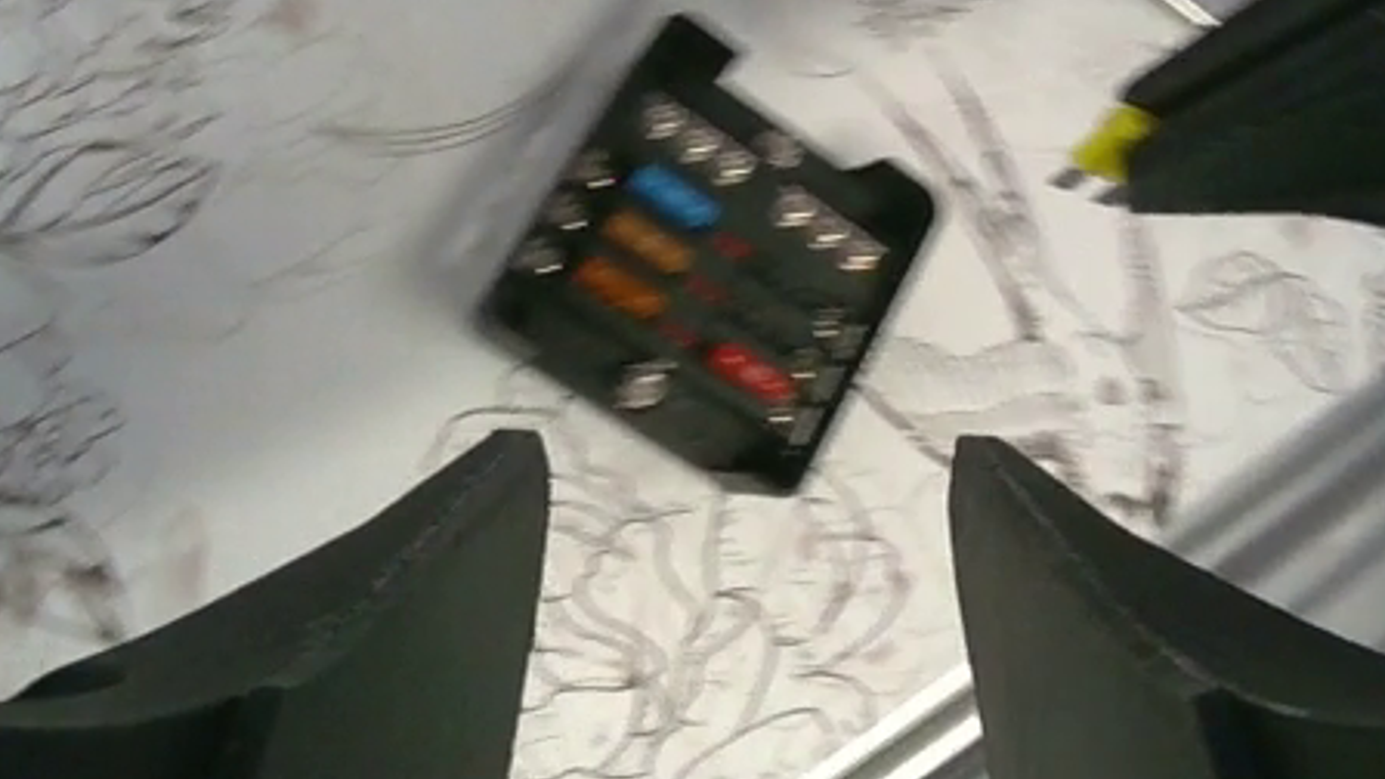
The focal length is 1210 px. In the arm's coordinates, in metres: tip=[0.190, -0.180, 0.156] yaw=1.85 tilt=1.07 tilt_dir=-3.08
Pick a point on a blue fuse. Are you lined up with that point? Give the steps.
Blue fuse: pixel (666, 190)
Where the gripper would land if lowered straight down: (506, 473)
Offset right in the image ~ 0.030 m
Offset up in the image ~ 0.064 m
Image right, in the arm's axes = (cos(yaw), sin(yaw)) = (cos(1.85), sin(1.85)) = (-0.276, 0.961)
Image up, in the arm's axes = (-sin(yaw), cos(yaw)) = (-0.961, -0.276)
Move = offset right * image right + offset up * image up = 0.030 * (-0.276, 0.961) + 0.064 * (-0.961, -0.276) = (-0.070, 0.011) m
New position = tip + move = (0.190, -0.180) + (-0.070, 0.011) = (0.120, -0.169) m
Distance to move = sqrt((-0.070)**2 + 0.011**2) = 0.071 m
Lined up (within 0.02 m)? 0.071 >= 0.02, so no
